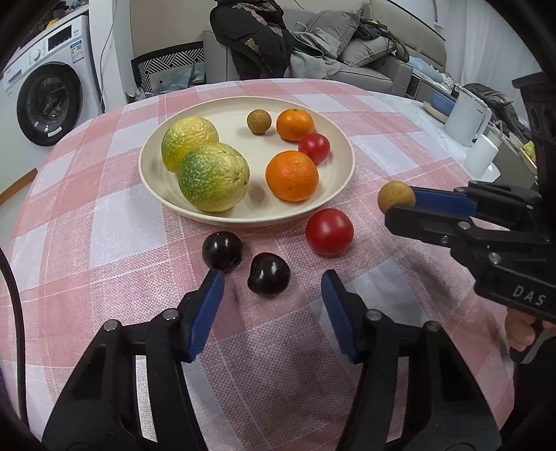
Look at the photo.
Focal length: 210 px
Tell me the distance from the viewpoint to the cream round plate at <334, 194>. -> 5.5 inches
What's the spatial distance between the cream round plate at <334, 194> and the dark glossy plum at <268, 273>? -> 2.7 inches
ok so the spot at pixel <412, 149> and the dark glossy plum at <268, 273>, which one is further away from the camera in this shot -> the spot at pixel <412, 149>
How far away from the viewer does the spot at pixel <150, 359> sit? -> 1.9 inches
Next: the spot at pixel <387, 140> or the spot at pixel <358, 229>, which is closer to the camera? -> the spot at pixel <358, 229>
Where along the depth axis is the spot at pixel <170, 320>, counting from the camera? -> 2.7 inches
